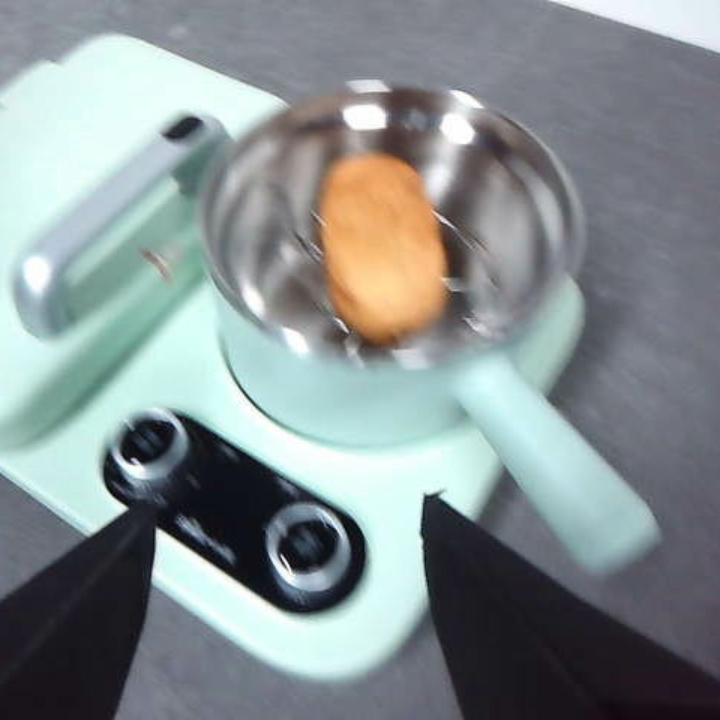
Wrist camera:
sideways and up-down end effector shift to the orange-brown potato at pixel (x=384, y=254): 0.040 metres right and 0.012 metres up
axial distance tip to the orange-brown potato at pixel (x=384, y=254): 0.169 metres
